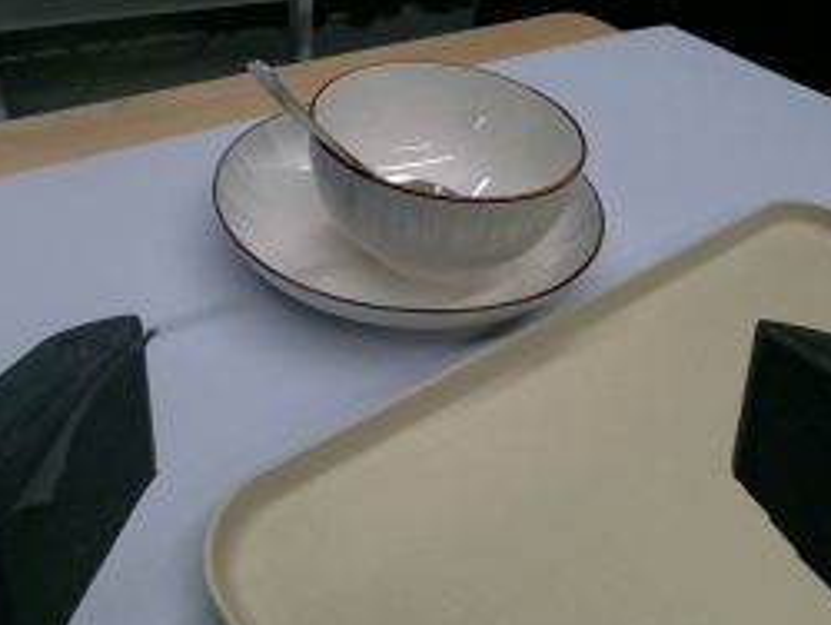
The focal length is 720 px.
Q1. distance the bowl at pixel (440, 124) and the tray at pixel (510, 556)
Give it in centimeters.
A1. Approx. 20.2 cm

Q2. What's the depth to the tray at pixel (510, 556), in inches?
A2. Approx. 9.2 in

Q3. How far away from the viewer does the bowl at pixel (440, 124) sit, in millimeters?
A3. Approx. 343 mm

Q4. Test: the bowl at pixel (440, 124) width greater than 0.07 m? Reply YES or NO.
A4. YES

